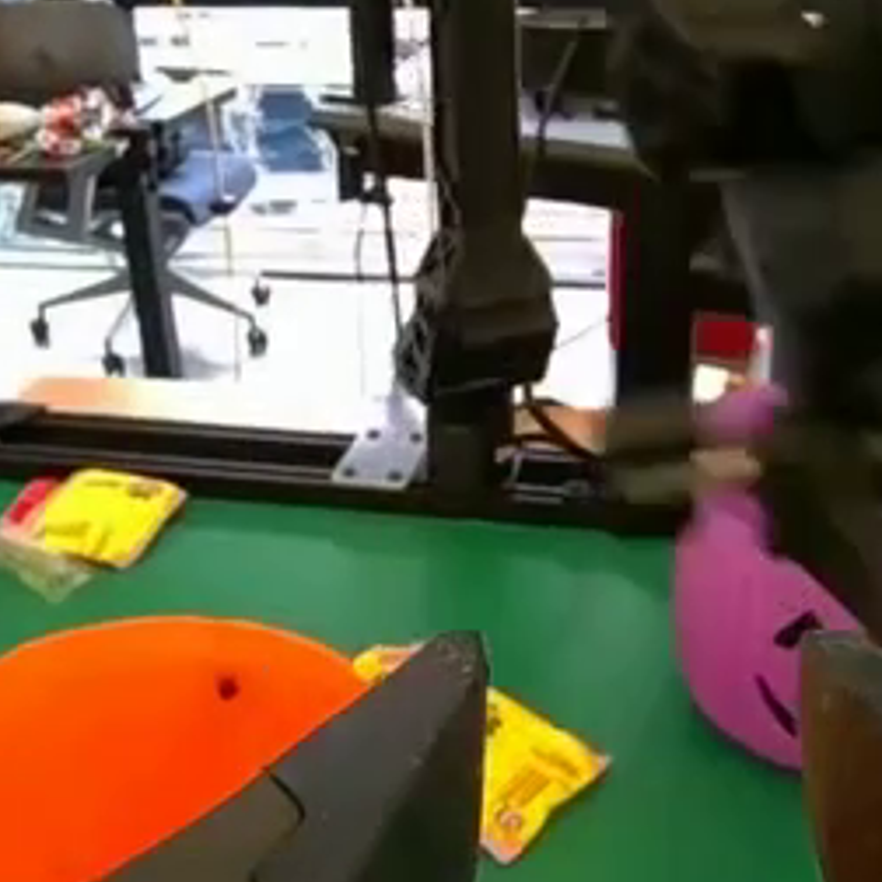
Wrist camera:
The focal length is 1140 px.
[INFO] width across the yellow candy packet seen at x=99, y=523: 8 cm
[INFO] viewer distance to the yellow candy packet seen at x=99, y=523: 69 cm
[INFO] range to the orange bucket seen at x=40, y=771: 39 cm
